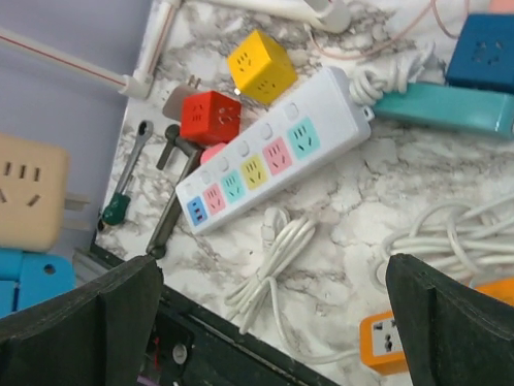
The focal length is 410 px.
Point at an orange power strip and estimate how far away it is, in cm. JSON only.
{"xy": [382, 353], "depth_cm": 37.3}
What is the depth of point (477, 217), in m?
0.38
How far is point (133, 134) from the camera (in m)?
0.75
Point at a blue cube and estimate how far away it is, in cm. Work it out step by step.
Pixel: (501, 46)
Opposite edges: (488, 88), (508, 15)
Size in the image = √((508 - 488)² + (88 - 15)²) = 76 px
Actual size ≈ 6.1 cm
Distance = focal length · actual size / size in the image = 410 · 6.1 / 76 = 32.9 cm
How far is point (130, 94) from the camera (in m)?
0.71
